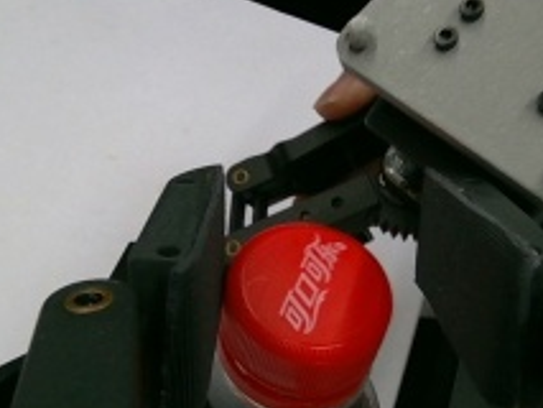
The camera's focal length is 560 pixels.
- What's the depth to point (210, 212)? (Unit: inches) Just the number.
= 3.7
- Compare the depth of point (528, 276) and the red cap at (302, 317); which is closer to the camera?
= point (528, 276)
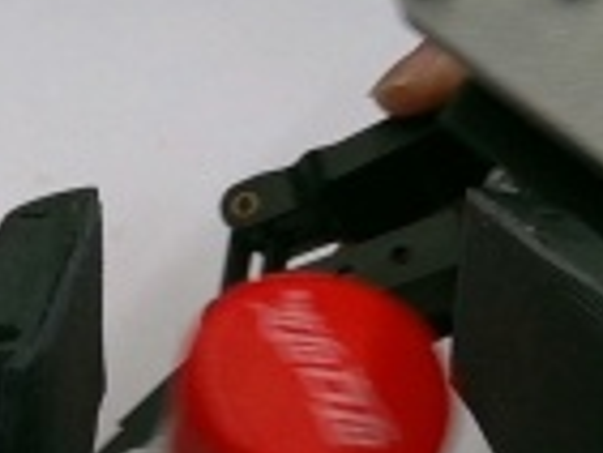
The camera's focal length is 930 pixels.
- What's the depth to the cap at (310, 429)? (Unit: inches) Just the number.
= 3.7
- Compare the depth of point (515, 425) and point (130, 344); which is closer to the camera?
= point (515, 425)
